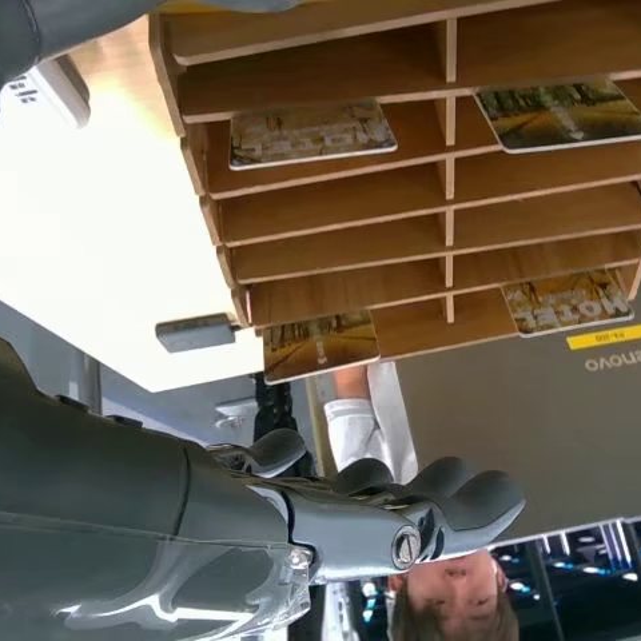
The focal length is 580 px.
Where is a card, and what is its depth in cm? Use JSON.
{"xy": [305, 134], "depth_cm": 18.6}
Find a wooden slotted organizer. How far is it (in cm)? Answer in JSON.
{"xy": [395, 234], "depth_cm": 25.8}
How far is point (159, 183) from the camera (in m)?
0.350
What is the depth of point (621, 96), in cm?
20.2
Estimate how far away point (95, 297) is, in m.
0.455
